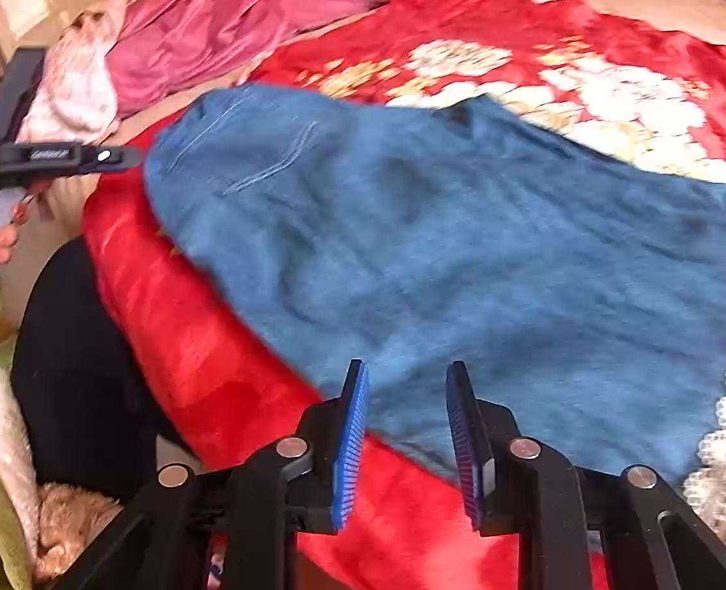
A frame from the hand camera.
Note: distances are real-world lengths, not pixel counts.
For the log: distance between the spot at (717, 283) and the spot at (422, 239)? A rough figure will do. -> 16 cm
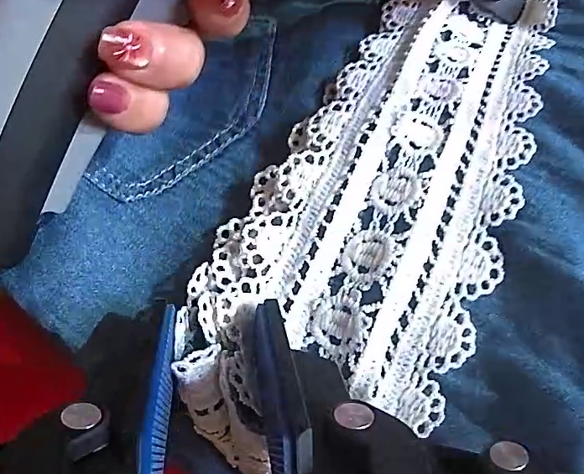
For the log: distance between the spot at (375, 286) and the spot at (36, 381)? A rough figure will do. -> 11 cm
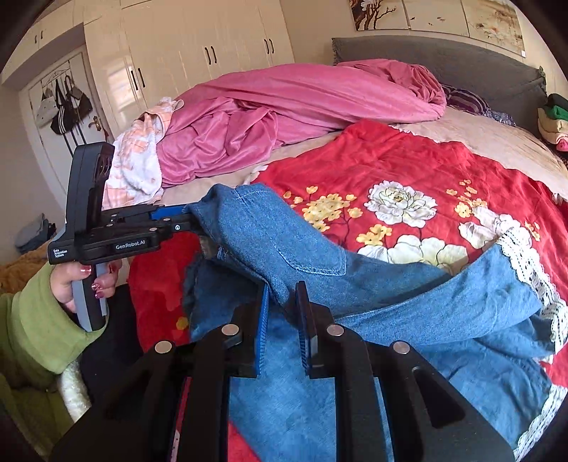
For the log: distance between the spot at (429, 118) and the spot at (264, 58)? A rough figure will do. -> 224 cm
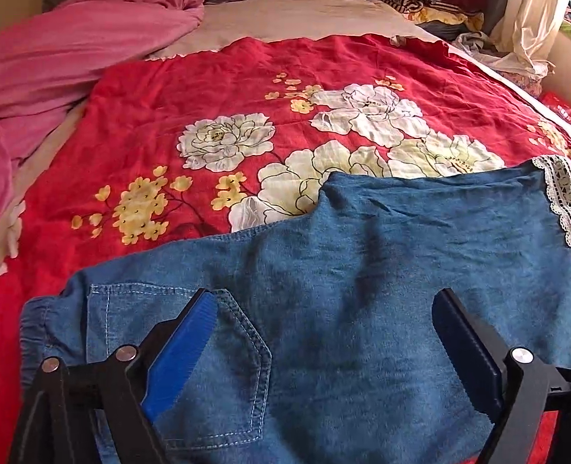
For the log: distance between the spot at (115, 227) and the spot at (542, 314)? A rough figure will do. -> 38 cm
